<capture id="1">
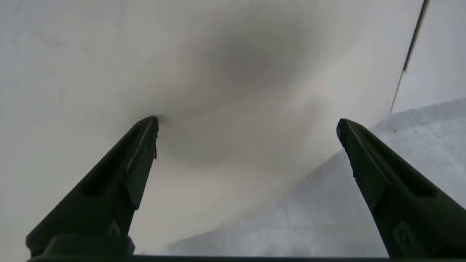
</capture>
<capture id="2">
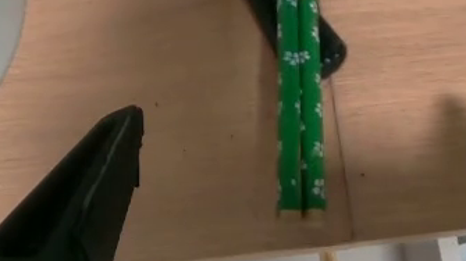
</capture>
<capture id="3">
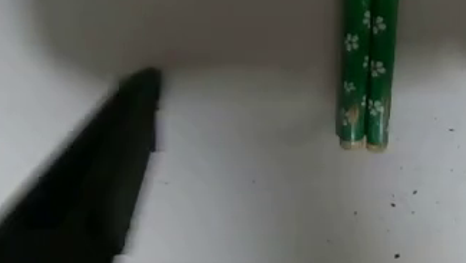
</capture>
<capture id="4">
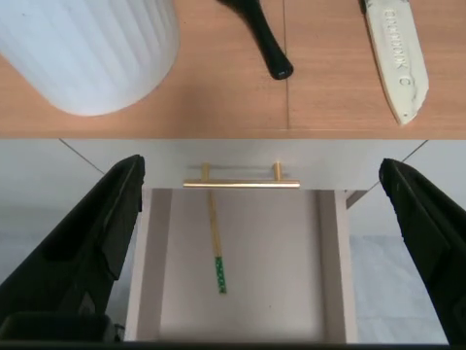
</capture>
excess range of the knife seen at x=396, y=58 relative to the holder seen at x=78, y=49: 90 mm
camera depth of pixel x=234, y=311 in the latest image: 627 mm
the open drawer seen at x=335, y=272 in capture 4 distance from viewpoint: 542 mm
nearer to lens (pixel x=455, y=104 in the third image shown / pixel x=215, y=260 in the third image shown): Pixel x=455, y=104 in the third image shown
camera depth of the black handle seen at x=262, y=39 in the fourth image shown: 313 mm
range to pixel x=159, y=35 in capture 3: 141 mm
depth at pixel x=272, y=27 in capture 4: 340 mm
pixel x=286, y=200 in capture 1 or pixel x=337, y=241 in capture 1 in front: Pixel x=337, y=241 in capture 1
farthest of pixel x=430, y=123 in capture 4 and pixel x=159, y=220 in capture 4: Pixel x=159, y=220 in capture 4
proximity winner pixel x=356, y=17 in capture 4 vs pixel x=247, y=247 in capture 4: Pixel x=356, y=17 in capture 4
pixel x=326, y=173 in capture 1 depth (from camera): 644 mm
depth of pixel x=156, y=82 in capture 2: 173 mm
